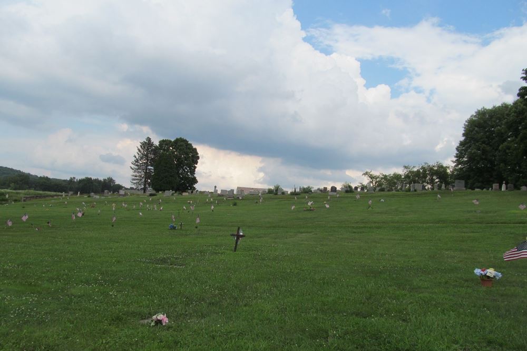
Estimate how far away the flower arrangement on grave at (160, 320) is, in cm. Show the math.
Endpoints: (150, 320), (168, 320)
True span ≈ 31.4 cm
Apparent span = 168 - 150 = 18 px
Focal length ≈ 370 px
Depth = focal length × true span / apparent span = 370 × 31.4 / 18 = 645.4 cm
